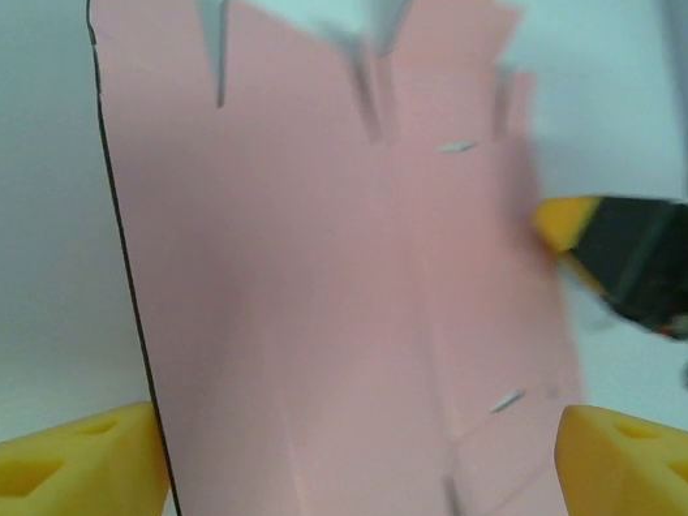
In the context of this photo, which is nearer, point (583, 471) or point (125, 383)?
point (583, 471)

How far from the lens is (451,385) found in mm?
268

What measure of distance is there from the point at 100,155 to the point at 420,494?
0.200m

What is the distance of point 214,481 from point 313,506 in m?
0.047

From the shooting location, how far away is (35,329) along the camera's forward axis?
15.3cm

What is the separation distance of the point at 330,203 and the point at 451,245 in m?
0.087

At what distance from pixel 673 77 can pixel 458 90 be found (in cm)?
50.8

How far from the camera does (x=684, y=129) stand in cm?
63.3

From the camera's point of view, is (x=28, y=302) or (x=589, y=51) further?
(x=589, y=51)

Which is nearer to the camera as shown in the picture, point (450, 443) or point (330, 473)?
point (330, 473)

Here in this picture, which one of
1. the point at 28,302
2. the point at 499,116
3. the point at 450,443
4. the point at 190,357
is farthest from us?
the point at 499,116

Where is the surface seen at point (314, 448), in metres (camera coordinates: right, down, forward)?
(-0.012, 0.076, 0.207)

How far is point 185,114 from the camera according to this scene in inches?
7.45

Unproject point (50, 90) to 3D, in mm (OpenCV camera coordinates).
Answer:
(-93, -53, 163)

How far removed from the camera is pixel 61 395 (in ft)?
0.508

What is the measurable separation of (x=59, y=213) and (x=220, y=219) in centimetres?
5.3

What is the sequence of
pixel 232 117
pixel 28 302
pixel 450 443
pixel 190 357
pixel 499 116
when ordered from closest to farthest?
pixel 28 302, pixel 190 357, pixel 232 117, pixel 450 443, pixel 499 116

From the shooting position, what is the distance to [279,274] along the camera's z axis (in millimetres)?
207

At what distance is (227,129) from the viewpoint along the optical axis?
0.200 m

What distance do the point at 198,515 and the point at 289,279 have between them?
0.291 feet

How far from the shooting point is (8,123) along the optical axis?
15.4 centimetres

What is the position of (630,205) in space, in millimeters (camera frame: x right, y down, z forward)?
(154, -28, 266)

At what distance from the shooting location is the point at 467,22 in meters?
0.315
